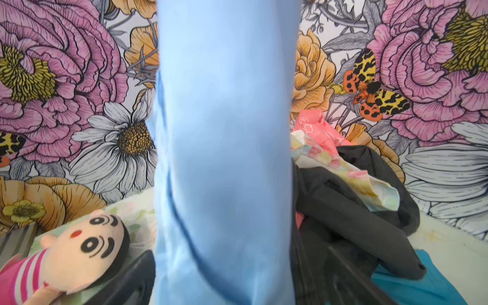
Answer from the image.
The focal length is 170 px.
### Measured against the black garment at (339, 223), does the cloth at (431, 290) sit left or right in the frame?
right

### Image-space vertical direction of the cloth at (431, 290) relative to the black garment at (339, 223): up or down?
down

